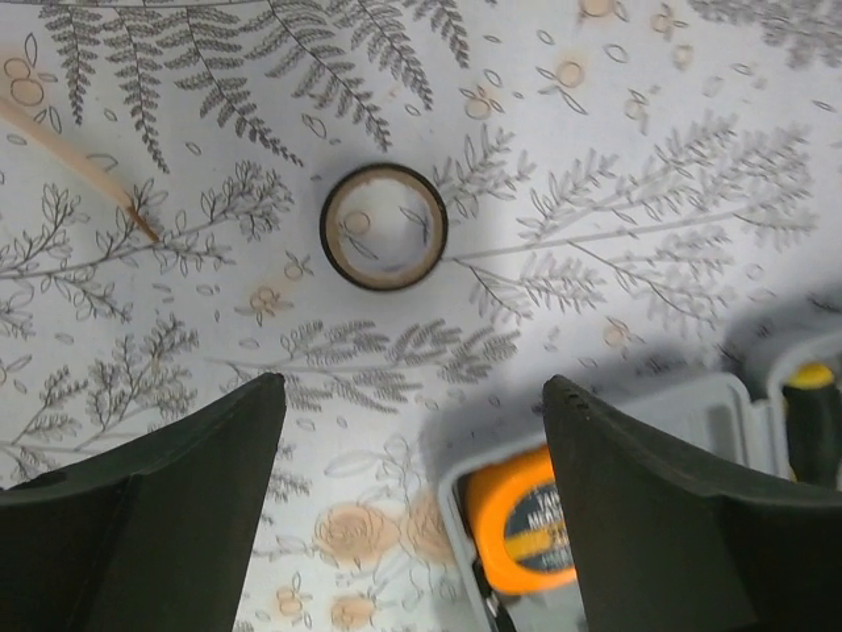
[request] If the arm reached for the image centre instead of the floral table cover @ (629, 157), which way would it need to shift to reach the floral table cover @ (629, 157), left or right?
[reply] Right.
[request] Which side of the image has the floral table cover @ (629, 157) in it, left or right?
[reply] Right.
